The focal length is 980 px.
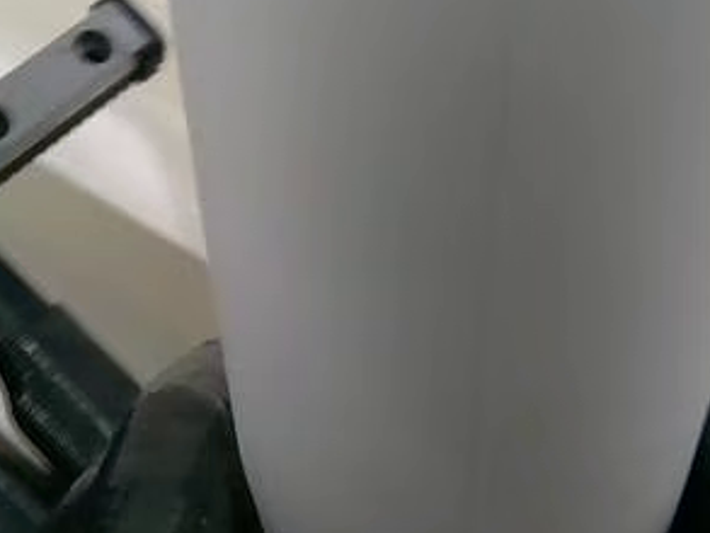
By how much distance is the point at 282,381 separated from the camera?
2.36 inches

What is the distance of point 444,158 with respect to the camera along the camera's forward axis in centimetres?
5.3

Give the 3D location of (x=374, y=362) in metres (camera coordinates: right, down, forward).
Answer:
(0.001, 0.006, 0.057)

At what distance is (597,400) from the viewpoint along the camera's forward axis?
0.187 feet

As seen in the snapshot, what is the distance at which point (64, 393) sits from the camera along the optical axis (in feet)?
0.414

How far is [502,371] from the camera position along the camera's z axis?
0.056 metres

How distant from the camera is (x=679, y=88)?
0.054m

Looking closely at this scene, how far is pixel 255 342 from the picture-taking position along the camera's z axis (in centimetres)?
6.0

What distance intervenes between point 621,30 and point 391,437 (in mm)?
26

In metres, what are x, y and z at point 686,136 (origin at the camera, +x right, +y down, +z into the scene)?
(0.018, -0.007, 0.054)

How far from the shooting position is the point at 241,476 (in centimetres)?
7.0

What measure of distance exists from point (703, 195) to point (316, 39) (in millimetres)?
23

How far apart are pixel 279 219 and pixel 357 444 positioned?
0.58 inches

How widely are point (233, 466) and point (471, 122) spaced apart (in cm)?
3.1

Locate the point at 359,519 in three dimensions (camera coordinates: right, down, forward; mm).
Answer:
(0, 16, 63)

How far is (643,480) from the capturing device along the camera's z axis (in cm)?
6.2

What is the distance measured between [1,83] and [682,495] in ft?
0.331
